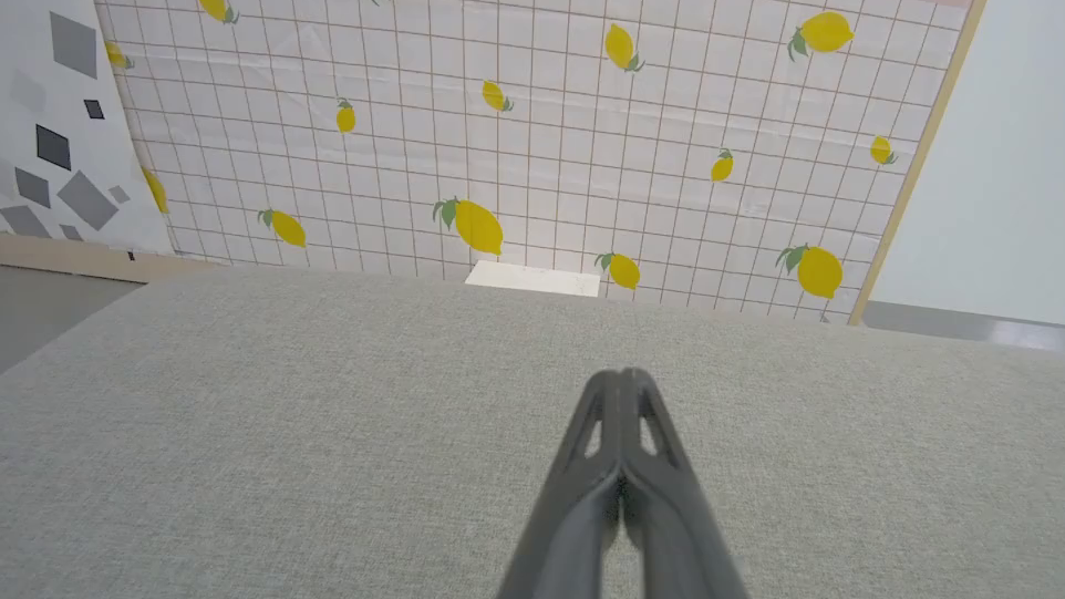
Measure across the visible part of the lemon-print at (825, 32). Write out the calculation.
True size: about 8.3 cm
Opposite edges: (789, 44), (848, 25)
Size in the image = sqrt((848 - 789)^2 + (44 - 25)^2) = 62 px
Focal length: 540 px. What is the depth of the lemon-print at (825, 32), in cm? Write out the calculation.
Distance = focal length * true size / size in the image = 540 * 8.3 / 62 = 72.3 cm
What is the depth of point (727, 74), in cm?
78.3
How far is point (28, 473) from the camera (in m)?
0.24
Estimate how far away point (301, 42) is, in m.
0.79
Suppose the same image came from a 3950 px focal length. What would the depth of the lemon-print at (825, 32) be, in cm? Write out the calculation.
Distance = focal length * true size / size in the image = 3950 * 8.3 / 62 = 528.8 cm
